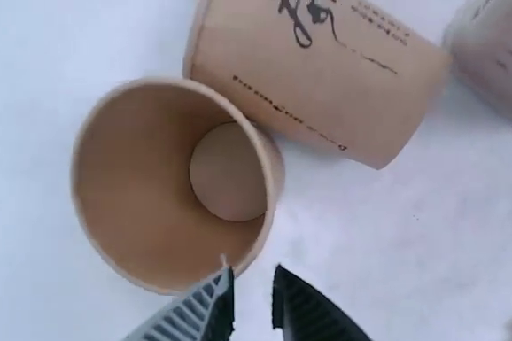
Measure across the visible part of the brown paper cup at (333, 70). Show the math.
Physical size ≈ 8.5 cm
Edge pixels: (194, 22), (428, 104)
Size in the image = sqrt((428 - 194)^2 + (104 - 22)^2) = 248 px
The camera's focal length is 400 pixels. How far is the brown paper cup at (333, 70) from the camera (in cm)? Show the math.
Distance = focal length * physical size / size in the image = 400 * 8.5 / 248 = 13.7 cm
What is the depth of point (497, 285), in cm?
19.8
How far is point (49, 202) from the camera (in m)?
0.233
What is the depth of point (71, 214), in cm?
23.2
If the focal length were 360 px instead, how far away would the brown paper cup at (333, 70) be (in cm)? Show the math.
Distance = focal length * physical size / size in the image = 360 * 8.5 / 248 = 12.3 cm
